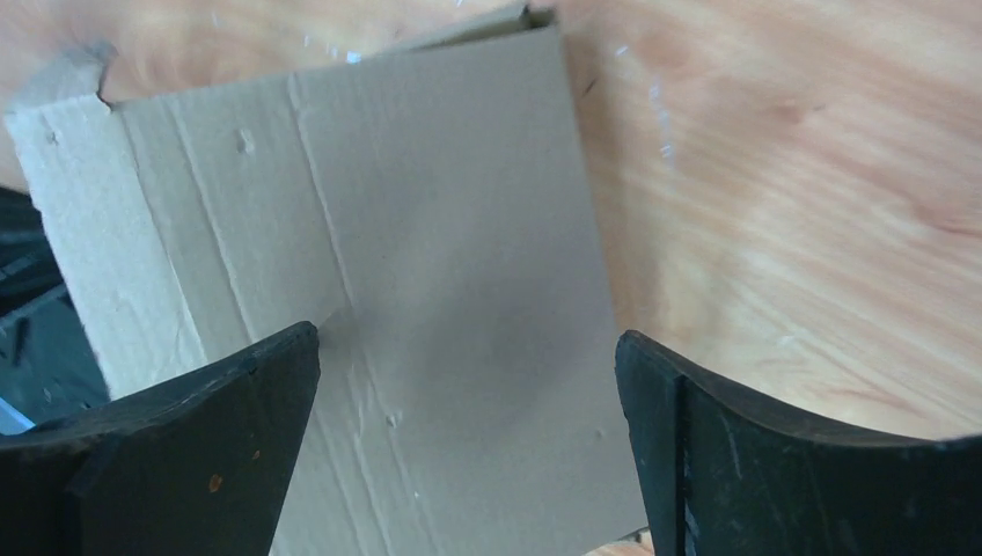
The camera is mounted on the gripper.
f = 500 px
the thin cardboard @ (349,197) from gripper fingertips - 5.5 cm
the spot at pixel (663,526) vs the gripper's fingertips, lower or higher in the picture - lower
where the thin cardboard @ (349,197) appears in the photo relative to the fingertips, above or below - above
